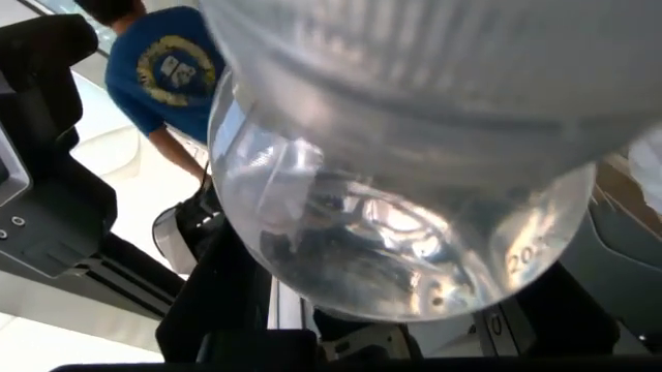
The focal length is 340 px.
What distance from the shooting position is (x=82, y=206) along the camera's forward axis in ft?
0.851

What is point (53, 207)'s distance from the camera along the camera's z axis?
0.246m

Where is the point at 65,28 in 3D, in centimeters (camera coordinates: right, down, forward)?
(-17.6, -10.3, 22.4)

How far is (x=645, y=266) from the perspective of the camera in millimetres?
925

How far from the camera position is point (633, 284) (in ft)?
3.031

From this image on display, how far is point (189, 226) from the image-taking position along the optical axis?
2.318 feet

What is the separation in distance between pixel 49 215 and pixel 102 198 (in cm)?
3.6

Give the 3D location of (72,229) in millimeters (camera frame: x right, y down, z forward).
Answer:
(-200, 37, 260)

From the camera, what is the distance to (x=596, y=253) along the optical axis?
103.0cm

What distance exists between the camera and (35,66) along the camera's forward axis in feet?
0.665

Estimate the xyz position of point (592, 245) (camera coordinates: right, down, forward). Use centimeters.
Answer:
(82.6, 19.8, 104.8)

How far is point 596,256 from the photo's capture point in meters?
1.025

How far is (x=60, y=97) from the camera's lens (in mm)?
225

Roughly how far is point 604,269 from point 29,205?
130.3 centimetres
